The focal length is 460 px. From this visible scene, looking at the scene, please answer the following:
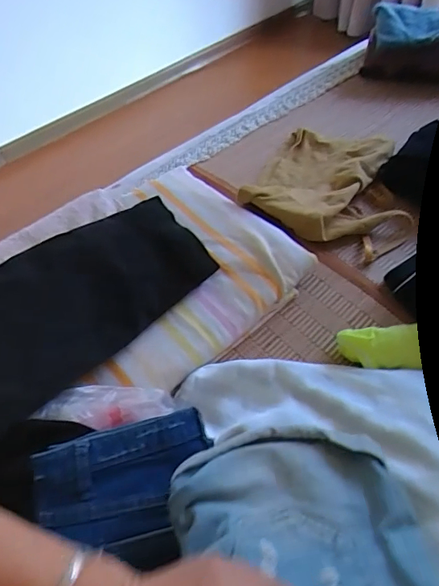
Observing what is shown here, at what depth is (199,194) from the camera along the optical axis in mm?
721

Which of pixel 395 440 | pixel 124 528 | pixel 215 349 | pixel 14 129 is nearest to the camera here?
pixel 124 528

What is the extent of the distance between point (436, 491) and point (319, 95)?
2.910 ft

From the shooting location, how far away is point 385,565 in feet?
1.140

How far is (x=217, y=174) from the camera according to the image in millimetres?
829

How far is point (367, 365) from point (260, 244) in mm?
223

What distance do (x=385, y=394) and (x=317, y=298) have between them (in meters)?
0.180

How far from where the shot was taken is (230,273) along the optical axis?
0.623 m

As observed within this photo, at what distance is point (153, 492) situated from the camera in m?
0.432

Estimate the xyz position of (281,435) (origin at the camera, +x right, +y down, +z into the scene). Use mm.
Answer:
(58, 133, 424)

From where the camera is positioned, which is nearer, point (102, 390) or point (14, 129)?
point (102, 390)

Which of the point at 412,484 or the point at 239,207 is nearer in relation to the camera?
the point at 412,484

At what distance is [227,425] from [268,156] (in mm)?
535

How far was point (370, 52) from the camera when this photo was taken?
1.051 metres

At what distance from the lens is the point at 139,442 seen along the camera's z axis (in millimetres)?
446

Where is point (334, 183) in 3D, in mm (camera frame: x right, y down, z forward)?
(193, -184, 769)

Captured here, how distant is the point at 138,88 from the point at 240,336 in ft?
6.132

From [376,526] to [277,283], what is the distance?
321 mm

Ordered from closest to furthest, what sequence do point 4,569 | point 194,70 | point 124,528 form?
point 4,569
point 124,528
point 194,70

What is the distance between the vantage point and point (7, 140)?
1727mm

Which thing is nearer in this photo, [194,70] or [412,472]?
[412,472]

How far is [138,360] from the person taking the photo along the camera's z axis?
556 millimetres

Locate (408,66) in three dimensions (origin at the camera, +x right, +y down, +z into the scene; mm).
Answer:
(433, -520, 1046)
